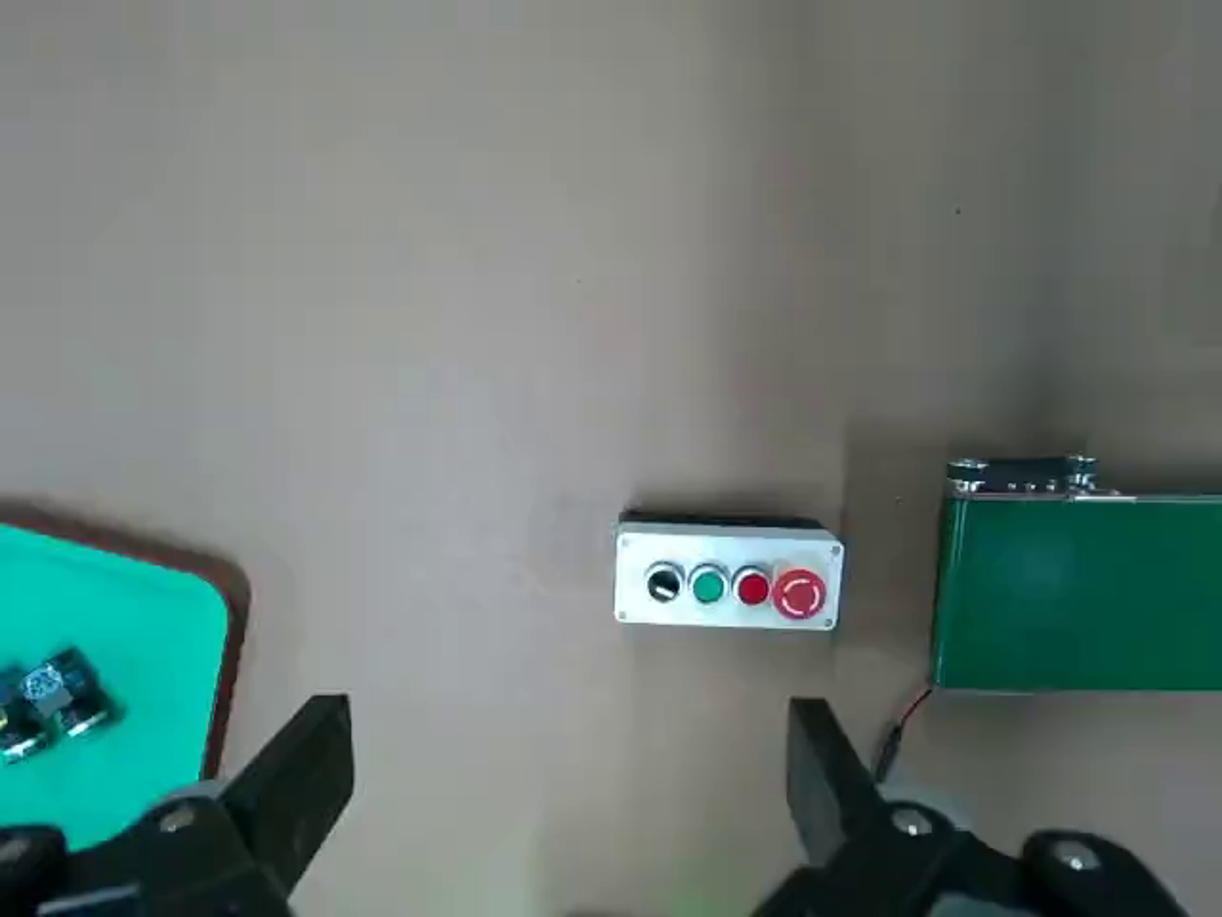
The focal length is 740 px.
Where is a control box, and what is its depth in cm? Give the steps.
Location: (760, 574)
Edges: (617, 568), (840, 577)
Span in pixels = sqrt((840 - 617)^2 + (577 - 568)^2) = 223 px
Real span: about 16.8 cm
Depth = focal length * real span / span in pixels = 740 * 16.8 / 223 = 55.7 cm
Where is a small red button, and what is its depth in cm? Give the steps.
Location: (799, 593)
Edges: (774, 594), (825, 594)
Span in pixels = 825 - 774 = 51 px
Real span: about 3.8 cm
Depth = focal length * real span / span in pixels = 740 * 3.8 / 51 = 55.1 cm
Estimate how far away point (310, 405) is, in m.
0.607
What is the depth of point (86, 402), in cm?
61.0
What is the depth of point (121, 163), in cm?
57.5
